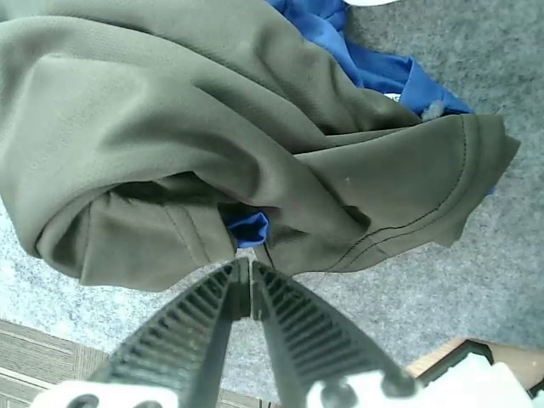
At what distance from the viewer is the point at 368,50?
210mm

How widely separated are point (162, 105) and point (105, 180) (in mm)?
31

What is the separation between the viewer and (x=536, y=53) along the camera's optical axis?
0.20 meters

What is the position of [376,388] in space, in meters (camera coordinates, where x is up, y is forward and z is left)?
(-0.035, 0.074, -0.020)

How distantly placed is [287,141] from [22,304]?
253mm

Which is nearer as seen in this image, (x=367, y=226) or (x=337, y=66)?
(x=337, y=66)

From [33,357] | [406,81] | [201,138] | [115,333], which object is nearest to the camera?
[201,138]

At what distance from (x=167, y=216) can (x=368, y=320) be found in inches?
6.42

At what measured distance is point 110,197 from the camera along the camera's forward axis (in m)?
0.14

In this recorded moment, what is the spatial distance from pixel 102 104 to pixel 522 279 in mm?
238

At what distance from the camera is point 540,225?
0.22 metres

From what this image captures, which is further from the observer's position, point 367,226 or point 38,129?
point 367,226

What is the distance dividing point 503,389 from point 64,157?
0.897 feet

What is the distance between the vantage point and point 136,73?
13.4 cm

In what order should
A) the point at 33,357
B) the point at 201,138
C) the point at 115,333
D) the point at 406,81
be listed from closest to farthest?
the point at 201,138, the point at 406,81, the point at 115,333, the point at 33,357

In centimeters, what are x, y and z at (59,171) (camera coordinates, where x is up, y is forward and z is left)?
(1.1, 12.8, 7.0)

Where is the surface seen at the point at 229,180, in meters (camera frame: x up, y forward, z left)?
(0.009, 0.148, 0.016)

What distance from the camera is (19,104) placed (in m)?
0.15

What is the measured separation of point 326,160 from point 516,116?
0.12 meters

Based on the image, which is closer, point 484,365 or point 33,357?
point 484,365

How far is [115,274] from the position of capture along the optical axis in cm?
15.2

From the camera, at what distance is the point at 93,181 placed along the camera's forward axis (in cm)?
12.0

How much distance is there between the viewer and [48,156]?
13.6cm
